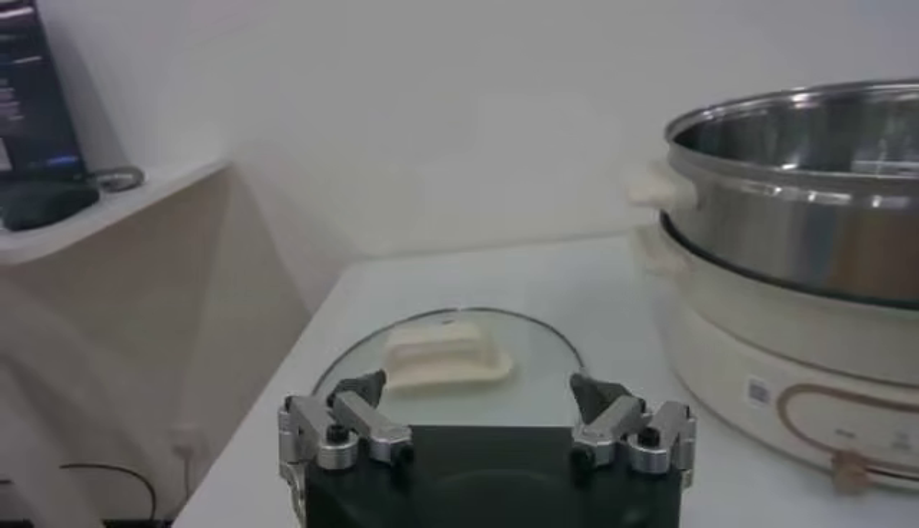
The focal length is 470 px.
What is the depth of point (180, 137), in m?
0.754
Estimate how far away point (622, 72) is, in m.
0.640
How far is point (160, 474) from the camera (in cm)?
115.8
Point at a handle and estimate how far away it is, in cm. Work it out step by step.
Position in the image: (658, 190)
Edges: (626, 185), (694, 185)
Apparent size = 694 - 626 = 68 px
Real size: about 4.7 cm
Distance = focal length * real size / apparent size = 470 * 4.7 / 68 = 32.5 cm
